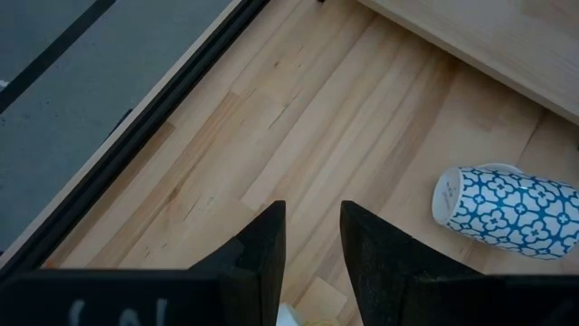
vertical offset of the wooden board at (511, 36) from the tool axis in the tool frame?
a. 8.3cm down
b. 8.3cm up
b. 8.3cm up
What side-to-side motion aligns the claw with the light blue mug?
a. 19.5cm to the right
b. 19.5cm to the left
a. 19.5cm to the right
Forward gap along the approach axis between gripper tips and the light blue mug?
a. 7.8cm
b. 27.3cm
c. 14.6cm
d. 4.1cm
c. 14.6cm
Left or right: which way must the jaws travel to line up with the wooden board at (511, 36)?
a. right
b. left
a. right
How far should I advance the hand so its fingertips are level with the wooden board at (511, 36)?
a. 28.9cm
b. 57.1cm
a. 28.9cm
